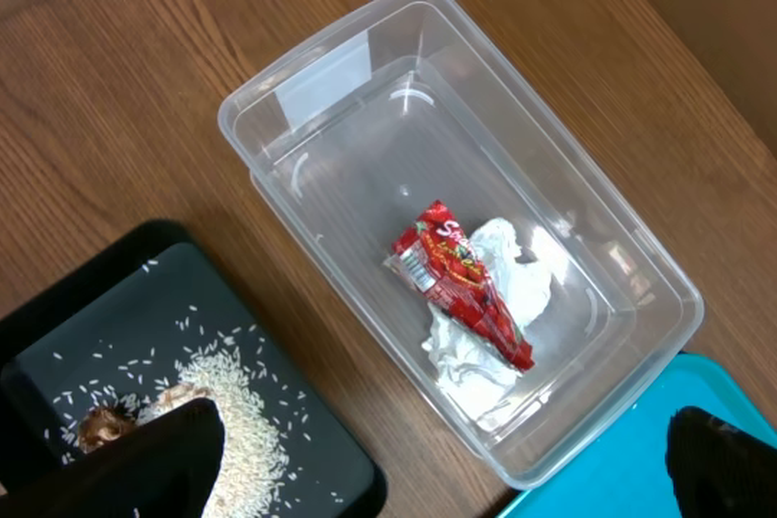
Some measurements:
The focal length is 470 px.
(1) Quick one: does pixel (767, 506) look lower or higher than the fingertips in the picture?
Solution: lower
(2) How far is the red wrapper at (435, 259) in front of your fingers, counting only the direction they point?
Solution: 23cm
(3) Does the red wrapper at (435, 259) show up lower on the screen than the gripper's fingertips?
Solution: no
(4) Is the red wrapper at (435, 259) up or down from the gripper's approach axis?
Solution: down
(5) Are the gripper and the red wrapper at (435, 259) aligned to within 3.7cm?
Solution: no
